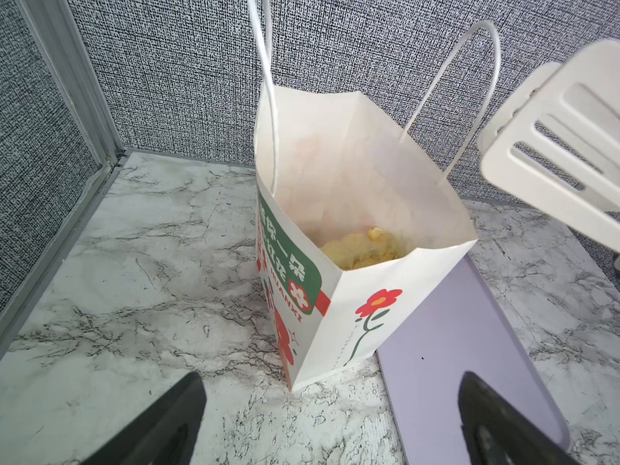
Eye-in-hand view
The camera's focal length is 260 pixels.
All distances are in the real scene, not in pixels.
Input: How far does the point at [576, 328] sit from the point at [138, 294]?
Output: Around 30.2in, point to point.
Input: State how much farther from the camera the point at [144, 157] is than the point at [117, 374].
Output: The point at [144, 157] is farther by 8.8in.
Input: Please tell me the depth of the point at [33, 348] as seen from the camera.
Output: Roughly 12.4in from the viewpoint.
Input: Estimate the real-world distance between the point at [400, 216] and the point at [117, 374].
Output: I get 14.2in.
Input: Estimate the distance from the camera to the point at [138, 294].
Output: Estimated at 14.6in.
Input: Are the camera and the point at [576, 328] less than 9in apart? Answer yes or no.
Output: No
